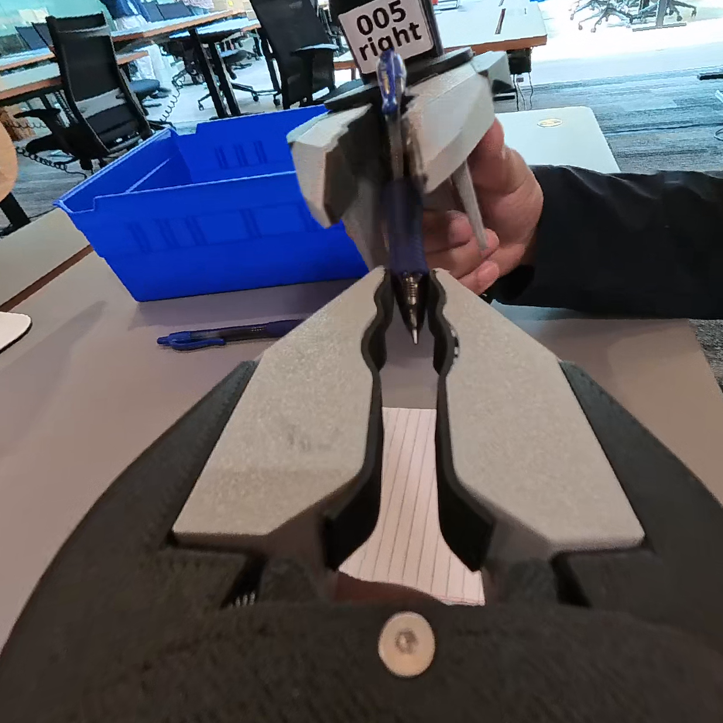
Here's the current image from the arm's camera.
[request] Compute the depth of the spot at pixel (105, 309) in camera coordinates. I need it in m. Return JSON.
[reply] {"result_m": 0.451}
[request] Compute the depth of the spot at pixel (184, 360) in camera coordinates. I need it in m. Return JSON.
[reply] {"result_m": 0.365}
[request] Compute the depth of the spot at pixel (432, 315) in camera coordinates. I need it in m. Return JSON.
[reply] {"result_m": 0.121}
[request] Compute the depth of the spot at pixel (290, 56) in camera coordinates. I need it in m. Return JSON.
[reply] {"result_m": 2.162}
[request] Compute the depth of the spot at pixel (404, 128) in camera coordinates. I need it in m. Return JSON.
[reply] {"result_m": 0.120}
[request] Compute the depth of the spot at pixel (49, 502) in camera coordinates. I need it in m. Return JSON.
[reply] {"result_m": 0.292}
